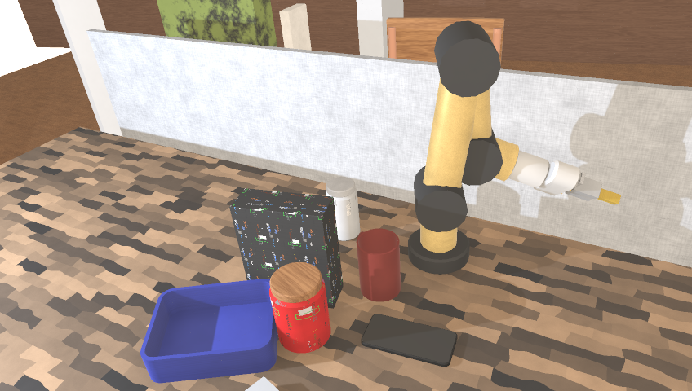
Prompt: Depth-wise, pixel (x=148, y=133) or pixel (x=243, y=322): which comes first?
Options: pixel (x=148, y=133) | pixel (x=243, y=322)
Response: pixel (x=243, y=322)

Prompt: What's the depth of the phone at (x=410, y=340) in this frame?
Options: 83 cm | 40 cm | 173 cm | 19 cm
Response: 83 cm

Prompt: depth of the jar at (x=344, y=207)
Options: 167 cm | 102 cm
Response: 102 cm

Prompt: Where along the depth axis is the box at (x=288, y=235), counting from the camera?
Options: 58 cm | 27 cm | 84 cm | 40 cm
Response: 84 cm

Prompt: What's the distance to the mug at (x=380, y=266) from the camera position?
Options: 87 cm | 51 cm
Response: 87 cm

Prompt: Camera-to-pixel (x=476, y=192) range?
Options: 48 cm | 77 cm | 124 cm
Response: 124 cm

